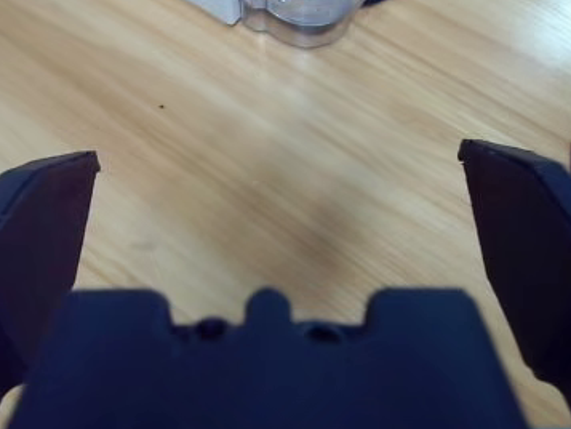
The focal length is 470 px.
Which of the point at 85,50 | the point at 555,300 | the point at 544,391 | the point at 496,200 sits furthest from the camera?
the point at 85,50

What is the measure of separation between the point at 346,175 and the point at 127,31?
180mm

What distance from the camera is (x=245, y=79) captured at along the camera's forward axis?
30.9 centimetres

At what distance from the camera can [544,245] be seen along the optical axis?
0.088 metres

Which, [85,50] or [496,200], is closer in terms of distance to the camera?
[496,200]

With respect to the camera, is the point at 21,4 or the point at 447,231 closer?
the point at 447,231

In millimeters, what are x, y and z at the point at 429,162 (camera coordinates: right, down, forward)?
(90, -33, 298)

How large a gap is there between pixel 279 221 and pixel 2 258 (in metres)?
0.214

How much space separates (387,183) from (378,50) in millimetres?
94

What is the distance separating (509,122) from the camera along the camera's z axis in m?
0.305

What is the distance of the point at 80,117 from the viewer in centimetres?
30.0

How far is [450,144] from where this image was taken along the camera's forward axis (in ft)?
0.989

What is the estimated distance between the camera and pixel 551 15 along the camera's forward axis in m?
0.324

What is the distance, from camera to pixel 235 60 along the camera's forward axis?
0.312 meters

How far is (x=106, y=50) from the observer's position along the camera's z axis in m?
0.312

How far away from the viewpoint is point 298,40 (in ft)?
1.014

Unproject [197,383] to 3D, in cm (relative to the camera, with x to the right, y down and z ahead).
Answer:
(-0.9, 1.7, 5.0)

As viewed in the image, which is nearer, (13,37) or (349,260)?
(349,260)

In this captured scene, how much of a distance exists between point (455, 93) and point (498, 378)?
0.951 ft

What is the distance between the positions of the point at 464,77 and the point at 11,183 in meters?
0.293

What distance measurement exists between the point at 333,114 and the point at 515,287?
222 millimetres

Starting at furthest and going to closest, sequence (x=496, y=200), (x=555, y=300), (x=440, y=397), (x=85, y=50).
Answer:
(x=85, y=50) > (x=496, y=200) > (x=555, y=300) > (x=440, y=397)

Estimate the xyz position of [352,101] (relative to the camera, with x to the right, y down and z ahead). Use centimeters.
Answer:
(4.4, -7.4, 30.7)
